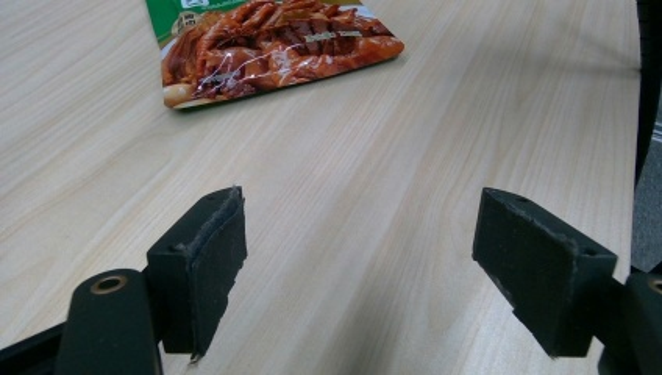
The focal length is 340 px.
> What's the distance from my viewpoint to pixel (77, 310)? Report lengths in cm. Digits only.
5.8
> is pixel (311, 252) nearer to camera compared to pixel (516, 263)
no
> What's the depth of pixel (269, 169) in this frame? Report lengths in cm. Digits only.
18.5
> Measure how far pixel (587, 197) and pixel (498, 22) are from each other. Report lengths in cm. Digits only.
16.1
